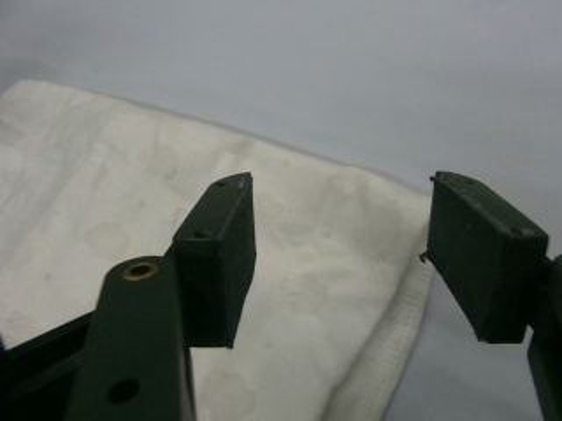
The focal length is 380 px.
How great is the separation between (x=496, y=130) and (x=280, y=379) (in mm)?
128

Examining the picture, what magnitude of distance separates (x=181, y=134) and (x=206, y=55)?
6.1cm

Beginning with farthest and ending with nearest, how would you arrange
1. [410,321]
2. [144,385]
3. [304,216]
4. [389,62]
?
[389,62] > [304,216] > [410,321] > [144,385]

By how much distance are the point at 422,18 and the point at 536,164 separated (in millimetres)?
99

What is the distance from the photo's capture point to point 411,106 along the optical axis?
0.166 m

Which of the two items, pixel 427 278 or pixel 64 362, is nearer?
pixel 64 362

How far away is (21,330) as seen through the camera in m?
0.176

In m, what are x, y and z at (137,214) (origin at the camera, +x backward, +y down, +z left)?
(-0.181, 0.002, 0.065)

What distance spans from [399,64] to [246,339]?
0.141m

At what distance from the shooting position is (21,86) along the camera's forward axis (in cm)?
27.3

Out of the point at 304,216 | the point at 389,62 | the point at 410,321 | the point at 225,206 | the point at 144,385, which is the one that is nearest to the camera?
the point at 144,385

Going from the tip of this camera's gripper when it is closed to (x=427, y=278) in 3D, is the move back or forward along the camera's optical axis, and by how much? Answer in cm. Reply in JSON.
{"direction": "forward", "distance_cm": 2.0}

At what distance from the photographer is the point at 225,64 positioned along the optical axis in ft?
0.714

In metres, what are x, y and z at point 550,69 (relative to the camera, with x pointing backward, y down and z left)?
(-0.152, -0.061, -0.115)

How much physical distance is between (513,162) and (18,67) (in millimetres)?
333

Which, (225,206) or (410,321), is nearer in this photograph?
(225,206)

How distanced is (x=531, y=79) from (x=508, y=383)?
0.123 metres

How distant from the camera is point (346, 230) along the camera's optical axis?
0.150 m

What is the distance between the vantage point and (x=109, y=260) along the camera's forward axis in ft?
0.575

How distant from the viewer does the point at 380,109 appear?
17.1cm

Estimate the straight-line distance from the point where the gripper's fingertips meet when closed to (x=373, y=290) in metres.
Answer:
0.036

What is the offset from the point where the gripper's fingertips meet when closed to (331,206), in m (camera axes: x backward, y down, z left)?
(-0.047, -0.008, -0.002)

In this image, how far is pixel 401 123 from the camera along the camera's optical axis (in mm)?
164

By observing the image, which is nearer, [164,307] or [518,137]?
[164,307]

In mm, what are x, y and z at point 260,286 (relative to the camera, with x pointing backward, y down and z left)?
(-147, 29, 7)

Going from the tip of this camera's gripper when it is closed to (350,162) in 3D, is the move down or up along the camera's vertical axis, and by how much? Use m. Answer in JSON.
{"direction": "up", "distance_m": 0.027}

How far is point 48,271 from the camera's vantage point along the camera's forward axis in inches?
7.38
